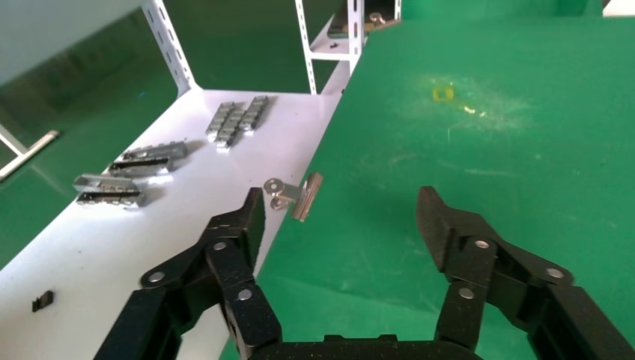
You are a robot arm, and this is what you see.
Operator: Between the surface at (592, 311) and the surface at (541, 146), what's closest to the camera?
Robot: surface at (592, 311)
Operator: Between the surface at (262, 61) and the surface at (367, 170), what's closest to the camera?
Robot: surface at (367, 170)
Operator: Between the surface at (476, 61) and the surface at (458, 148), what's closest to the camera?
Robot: surface at (458, 148)
